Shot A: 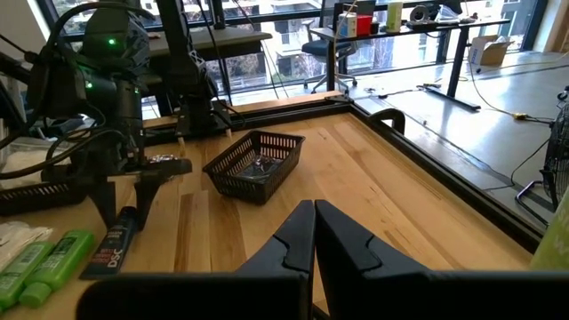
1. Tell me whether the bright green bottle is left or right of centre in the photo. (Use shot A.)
left
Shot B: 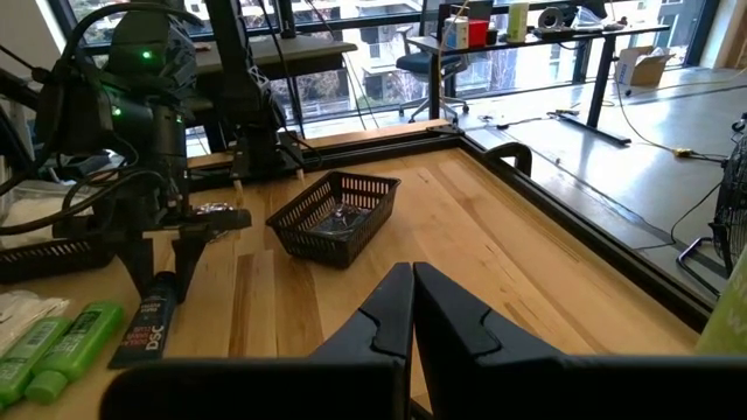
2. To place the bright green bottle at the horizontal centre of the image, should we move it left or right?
right
